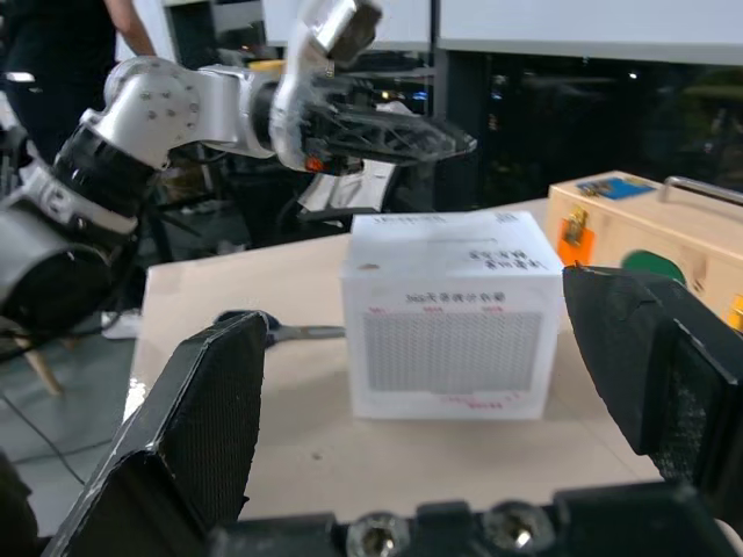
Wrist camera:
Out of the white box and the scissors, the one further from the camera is the scissors.
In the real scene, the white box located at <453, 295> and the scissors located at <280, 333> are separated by 22.5 cm, point to point.
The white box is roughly 15.8 cm across.
